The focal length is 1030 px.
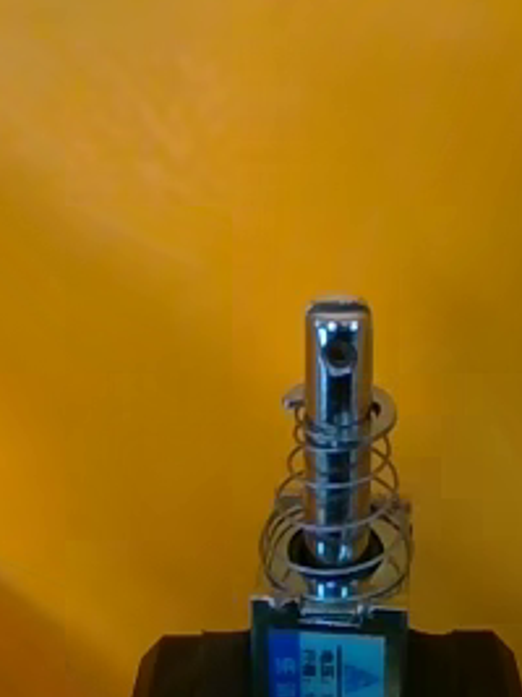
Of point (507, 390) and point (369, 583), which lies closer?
point (369, 583)

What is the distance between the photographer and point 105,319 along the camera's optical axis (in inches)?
5.10

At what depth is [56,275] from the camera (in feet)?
0.420

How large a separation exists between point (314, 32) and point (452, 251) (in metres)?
0.029

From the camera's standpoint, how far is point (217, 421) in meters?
0.134

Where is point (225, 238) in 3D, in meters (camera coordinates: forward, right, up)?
(0.120, -0.004, 0.013)

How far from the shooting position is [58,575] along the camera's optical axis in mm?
153

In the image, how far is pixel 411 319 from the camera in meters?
0.120

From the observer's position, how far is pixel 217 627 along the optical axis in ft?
0.495

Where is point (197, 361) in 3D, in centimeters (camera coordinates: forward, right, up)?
(13.0, -0.8, -0.1)

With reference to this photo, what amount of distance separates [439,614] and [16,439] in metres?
0.061

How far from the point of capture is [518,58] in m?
0.102

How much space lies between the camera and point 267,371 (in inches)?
5.05

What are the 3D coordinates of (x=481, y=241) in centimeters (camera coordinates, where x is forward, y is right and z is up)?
(11.3, 2.5, 1.2)

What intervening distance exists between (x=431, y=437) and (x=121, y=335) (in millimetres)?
40

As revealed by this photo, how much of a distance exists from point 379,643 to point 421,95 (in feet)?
0.178

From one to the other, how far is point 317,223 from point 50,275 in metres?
0.034

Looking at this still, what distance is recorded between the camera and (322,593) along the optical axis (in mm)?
97

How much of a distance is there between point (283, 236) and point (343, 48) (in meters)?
0.023
